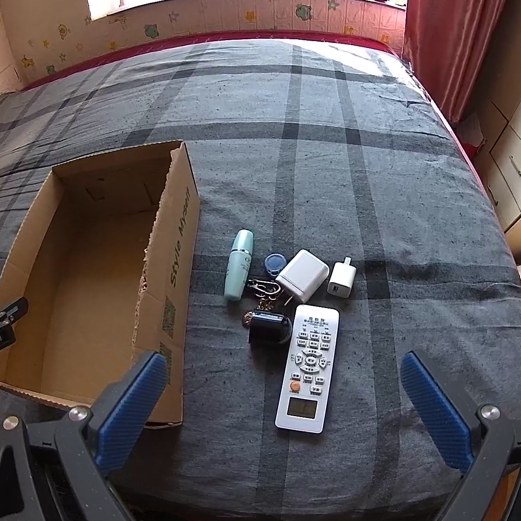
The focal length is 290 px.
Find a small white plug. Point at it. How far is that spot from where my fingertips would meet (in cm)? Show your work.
Where the fingertips would meet: pixel (288, 348), depth: about 12.9 cm
Small white plug: pixel (342, 277), depth: about 31.4 cm
Forward = object depth - fingertip depth = 31.4 - 12.9 = 18.5 cm
Right of the fingertips: about 6.1 cm
Down from the fingertips: about -2.8 cm
Distance = sqrt(forward^2 + right^2 + down^2) = sqrt(18.5^2 + 6.1^2 + (-2.8)^2) = 19.7 cm
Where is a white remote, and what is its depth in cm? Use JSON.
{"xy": [307, 367], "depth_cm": 26.9}
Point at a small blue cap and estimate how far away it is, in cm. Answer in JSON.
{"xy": [275, 264], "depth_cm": 33.8}
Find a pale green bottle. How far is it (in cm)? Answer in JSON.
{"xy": [239, 265], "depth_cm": 31.9}
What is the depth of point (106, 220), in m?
0.37
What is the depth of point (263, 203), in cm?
38.5
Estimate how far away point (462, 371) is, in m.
0.27
